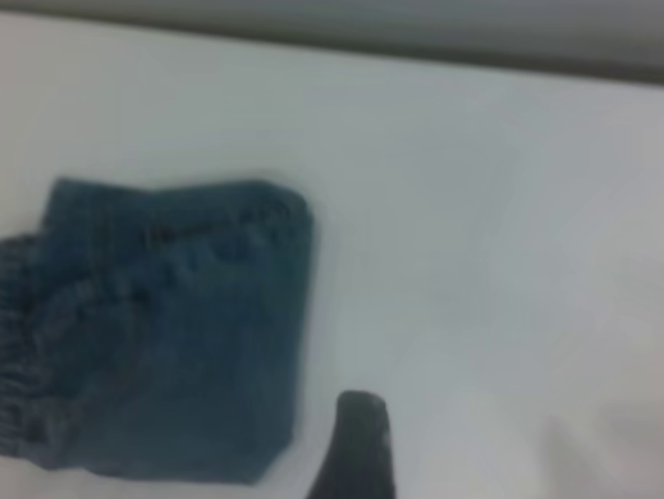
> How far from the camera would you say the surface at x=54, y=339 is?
56.9 centimeters
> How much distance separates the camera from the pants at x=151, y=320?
56.8 centimeters
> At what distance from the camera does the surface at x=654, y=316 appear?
51.4 centimeters
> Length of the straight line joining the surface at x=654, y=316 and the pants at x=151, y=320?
34.3 centimeters
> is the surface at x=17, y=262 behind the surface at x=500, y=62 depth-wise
no
